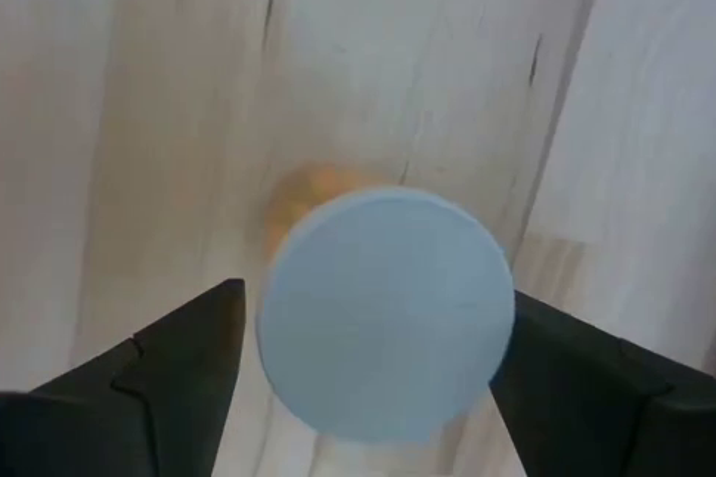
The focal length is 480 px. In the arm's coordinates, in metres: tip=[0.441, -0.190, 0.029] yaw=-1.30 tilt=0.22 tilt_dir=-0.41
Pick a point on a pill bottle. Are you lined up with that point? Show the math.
Pill bottle: at (386, 312)
Spot straight below the gripper: (359, 296)
Gap right in the picture ≈ -0.002 m
Gap up in the picture ≈ 0.008 m (measured parallel to the ground, though from here the point appears below the landing spot)
Picture right, in the arm's axes = (cos(yaw), sin(yaw)) = (cos(-1.30), sin(-1.30)) = (0.267, -0.964)
Picture up, in the arm's axes = (-sin(yaw), cos(yaw)) = (0.964, 0.267)
Move = gap right * picture right + gap up * picture up = -0.002 * (0.267, -0.964) + 0.008 * (0.964, 0.267) = (0.007, 0.004) m
Goal = tip + move = (0.441, -0.190) + (0.007, 0.004) = (0.448, -0.186) m
Length of the move = sqrt(0.007^2 + 0.004^2) = 0.008 m
Lined up (within 0.02 m)? 0.008 < 0.02, so yes
